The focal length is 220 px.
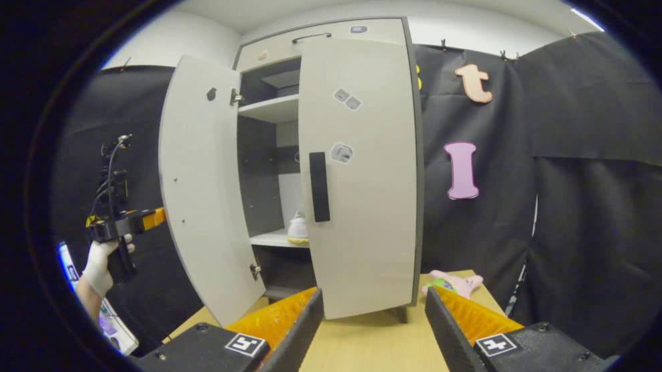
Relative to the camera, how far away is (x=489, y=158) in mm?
838

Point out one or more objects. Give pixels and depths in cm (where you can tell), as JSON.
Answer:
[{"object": "pink-and-green toy", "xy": [453, 284], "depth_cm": 62.1}, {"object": "shoe cabinet", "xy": [342, 36]}, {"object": "tabletop", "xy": [369, 370]}]

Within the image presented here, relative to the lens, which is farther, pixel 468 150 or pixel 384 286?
pixel 468 150

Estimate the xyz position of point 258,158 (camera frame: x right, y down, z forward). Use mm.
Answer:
(-249, -107, 696)

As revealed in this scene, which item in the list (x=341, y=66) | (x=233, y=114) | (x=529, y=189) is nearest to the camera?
(x=341, y=66)

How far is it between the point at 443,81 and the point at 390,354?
1332mm

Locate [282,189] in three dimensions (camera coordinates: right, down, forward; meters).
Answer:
(-0.191, 0.013, 0.825)

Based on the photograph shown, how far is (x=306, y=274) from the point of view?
71.8 centimetres

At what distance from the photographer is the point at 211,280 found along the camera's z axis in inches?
16.66

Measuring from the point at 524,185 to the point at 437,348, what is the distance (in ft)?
3.197

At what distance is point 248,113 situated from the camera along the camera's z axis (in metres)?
0.596

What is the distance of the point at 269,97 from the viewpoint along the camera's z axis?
28.74 inches

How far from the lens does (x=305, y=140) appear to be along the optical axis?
0.454 meters

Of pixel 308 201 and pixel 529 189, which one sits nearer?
pixel 308 201

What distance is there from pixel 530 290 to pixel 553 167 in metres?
0.840

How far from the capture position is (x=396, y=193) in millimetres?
460

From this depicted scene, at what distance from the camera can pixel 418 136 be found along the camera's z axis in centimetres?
44.6

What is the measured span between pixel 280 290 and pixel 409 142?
62.8cm
